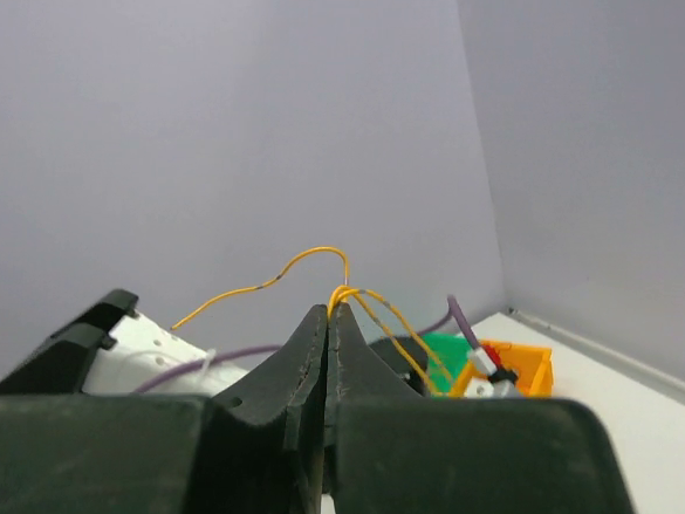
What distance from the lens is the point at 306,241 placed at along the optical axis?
806 millimetres

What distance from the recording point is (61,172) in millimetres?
635

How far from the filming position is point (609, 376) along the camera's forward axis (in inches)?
29.31

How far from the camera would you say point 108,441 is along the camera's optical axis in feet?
0.106

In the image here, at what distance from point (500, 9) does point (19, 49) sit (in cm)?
70.0

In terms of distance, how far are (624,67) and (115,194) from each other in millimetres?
720

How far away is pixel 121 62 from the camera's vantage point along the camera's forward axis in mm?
632

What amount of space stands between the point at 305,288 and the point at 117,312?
443 mm

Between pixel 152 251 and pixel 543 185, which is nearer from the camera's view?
pixel 152 251

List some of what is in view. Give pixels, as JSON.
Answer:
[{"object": "yellow cable", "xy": [406, 353]}]

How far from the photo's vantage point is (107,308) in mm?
405

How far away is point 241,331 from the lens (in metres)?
0.797

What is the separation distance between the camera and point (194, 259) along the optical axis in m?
0.736

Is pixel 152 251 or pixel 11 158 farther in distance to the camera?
pixel 152 251

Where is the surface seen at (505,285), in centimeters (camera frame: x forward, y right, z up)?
(102.2, 36.1, -6.2)

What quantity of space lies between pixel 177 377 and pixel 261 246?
0.413 metres

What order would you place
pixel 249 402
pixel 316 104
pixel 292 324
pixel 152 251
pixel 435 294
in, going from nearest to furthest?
pixel 249 402 < pixel 152 251 < pixel 316 104 < pixel 292 324 < pixel 435 294

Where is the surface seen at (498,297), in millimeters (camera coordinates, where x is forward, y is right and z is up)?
(1023, 346, -91)
